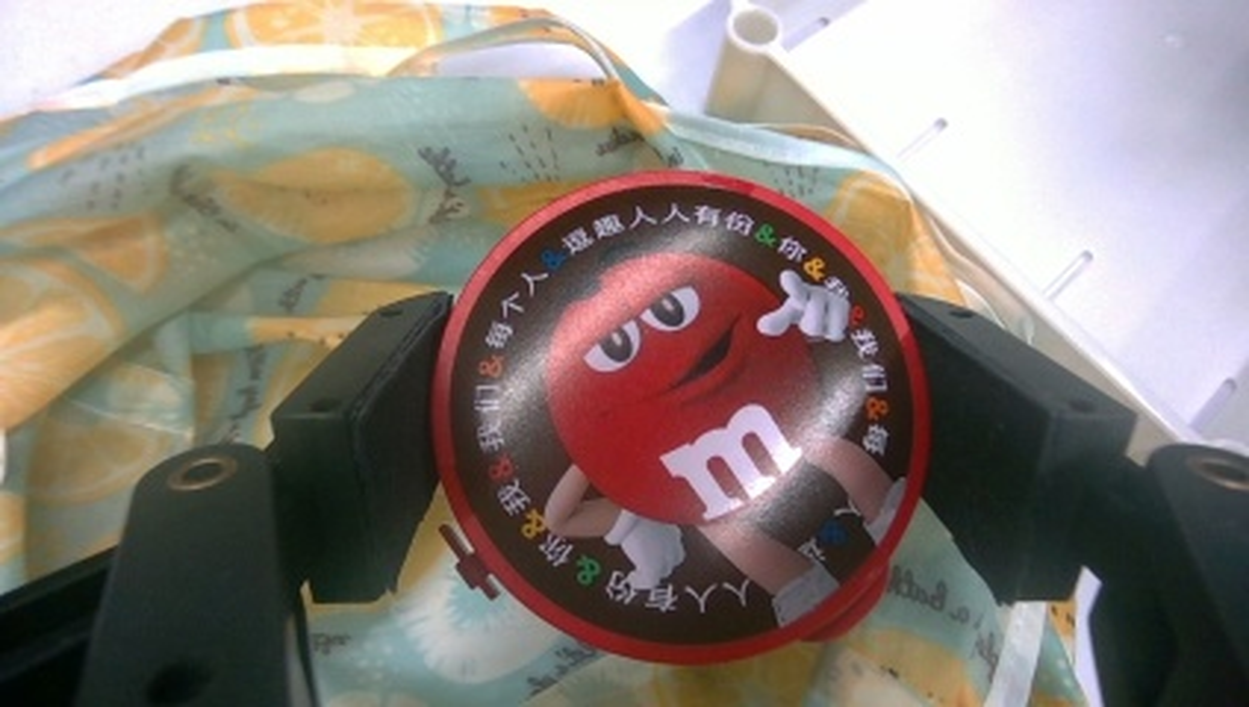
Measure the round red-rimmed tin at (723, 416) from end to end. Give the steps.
Actual span ~ 6.8 cm
Edges: (434, 416), (926, 416)
Span in pixels = 926 - 434 = 492 px
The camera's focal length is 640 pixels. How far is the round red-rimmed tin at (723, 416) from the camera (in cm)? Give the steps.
Depth = focal length * actual span / span in pixels = 640 * 6.8 / 492 = 8.8 cm
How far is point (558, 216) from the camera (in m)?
0.092
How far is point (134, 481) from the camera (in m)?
0.144
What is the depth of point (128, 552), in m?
0.057
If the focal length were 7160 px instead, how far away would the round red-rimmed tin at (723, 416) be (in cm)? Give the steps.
Depth = focal length * actual span / span in pixels = 7160 * 6.8 / 492 = 99.0 cm
